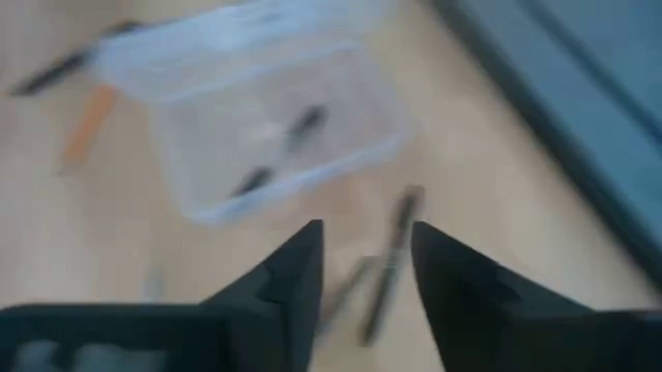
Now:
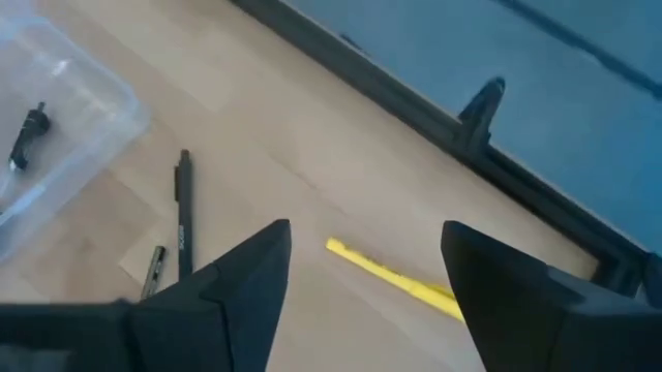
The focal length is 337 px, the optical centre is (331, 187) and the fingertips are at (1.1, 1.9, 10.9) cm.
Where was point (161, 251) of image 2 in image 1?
[367, 262]
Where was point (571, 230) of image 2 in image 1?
out of view
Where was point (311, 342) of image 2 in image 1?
out of view
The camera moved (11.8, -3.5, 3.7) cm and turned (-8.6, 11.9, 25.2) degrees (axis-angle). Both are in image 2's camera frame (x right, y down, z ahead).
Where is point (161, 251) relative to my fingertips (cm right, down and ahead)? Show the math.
Same point in image 1: (367, 262)
Lens distortion: small
With the camera's turn undone = (367, 262) rotated by (8.6, -11.9, -25.2) degrees = (316, 205)
Disparity in x = 316 − 161 = 155 px
Pixels from centre = 316 − 331 = -15 px
Depth = (focal length × move right − pixels from centre × move ahead) / disparity = (337 × 11.8 − (-15) × 3.7) / 155 = (3976.6 − (-55.5)) / 155 = 4032.1 / 155 = 26.0 cm
Right of the camera = (x − centre x) × depth / focal length = (161 − 331) × 26.0 / 337 = -13.1 cm
Down from the camera = (y − centre y) × depth / focal length = (251 − 187) × 26.0 / 337 = 4.9 cm
From the fingertips = (right, down, depth) − fingertips = (-13.1, 4.9, 26.0) − (1.1, 1.9, 10.9) = (-14.2, 3.0, 15.1) cm
Would the fingertips close on that exact spot? no
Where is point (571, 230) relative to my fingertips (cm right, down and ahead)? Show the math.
Same point in image 1: out of view, so can't triangulate
Estimated depth ≈ 28.7 cm
Right of the camera ≈ 20.7 cm
Down from the camera ≈ 3.8 cm
From the fingertips = (right, down, depth) − fingertips = (20.7, 3.8, 28.7) − (1.1, 1.9, 10.9) = (19.6, 1.9, 17.8) cm
Would the fingertips close on that exact spot? no
